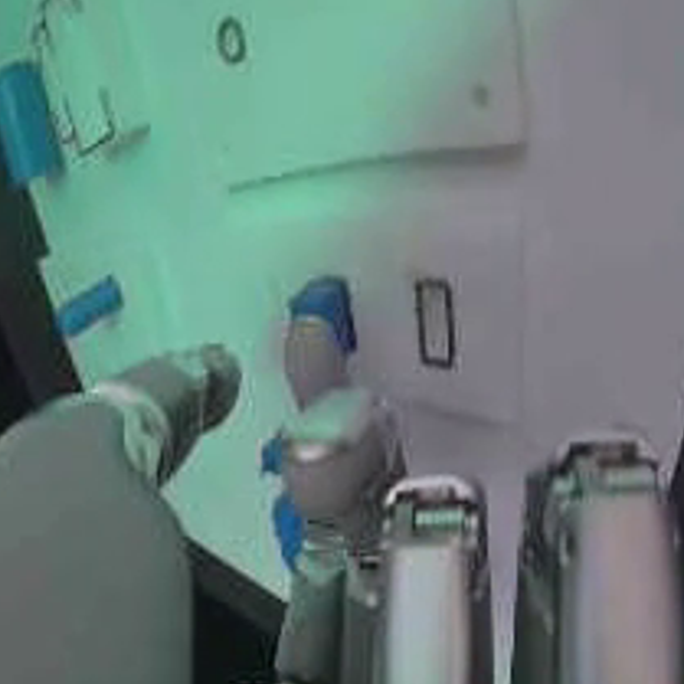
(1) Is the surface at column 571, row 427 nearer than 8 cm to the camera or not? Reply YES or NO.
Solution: NO
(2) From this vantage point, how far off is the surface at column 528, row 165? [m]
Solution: approx. 0.116 m
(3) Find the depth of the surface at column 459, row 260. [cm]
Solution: approx. 13.3 cm
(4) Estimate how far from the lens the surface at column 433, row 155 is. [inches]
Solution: approx. 5.0 in
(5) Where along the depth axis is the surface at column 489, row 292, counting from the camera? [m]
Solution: approx. 0.131 m
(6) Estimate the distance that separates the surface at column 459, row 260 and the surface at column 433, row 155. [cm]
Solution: approx. 2.6 cm
